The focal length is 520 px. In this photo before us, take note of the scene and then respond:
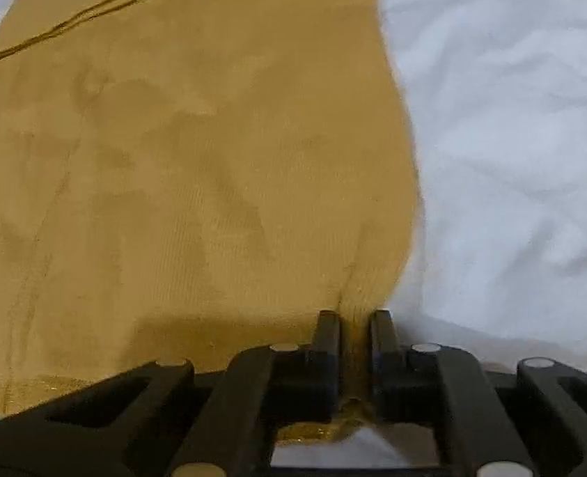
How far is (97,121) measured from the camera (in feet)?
0.940

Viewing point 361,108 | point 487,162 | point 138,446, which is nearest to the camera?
point 138,446

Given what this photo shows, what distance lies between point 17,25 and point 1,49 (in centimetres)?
4.3

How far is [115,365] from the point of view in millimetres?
186

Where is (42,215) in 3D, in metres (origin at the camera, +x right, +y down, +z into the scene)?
(-0.139, -0.011, 0.261)

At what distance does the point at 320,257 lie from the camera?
0.174 m

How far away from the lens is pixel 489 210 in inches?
6.26

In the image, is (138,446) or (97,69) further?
(97,69)

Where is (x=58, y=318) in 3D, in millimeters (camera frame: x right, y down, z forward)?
(-106, 37, 214)

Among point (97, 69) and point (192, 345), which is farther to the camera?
point (97, 69)

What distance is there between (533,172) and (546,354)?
2.64 inches

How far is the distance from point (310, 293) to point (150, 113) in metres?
0.152

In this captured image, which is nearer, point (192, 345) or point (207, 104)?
point (192, 345)

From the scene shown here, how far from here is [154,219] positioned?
0.219 m

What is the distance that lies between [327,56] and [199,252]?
106 mm

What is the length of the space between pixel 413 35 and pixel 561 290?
14.1cm

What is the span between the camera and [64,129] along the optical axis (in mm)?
299

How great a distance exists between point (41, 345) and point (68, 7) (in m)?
0.345

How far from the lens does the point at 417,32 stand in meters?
0.218

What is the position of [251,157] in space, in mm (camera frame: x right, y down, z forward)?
(-18, -33, 213)

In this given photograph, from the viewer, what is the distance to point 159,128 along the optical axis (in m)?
0.254

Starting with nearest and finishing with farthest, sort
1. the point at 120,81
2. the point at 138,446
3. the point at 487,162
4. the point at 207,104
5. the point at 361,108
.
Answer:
the point at 138,446 → the point at 487,162 → the point at 361,108 → the point at 207,104 → the point at 120,81

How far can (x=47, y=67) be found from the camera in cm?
36.4
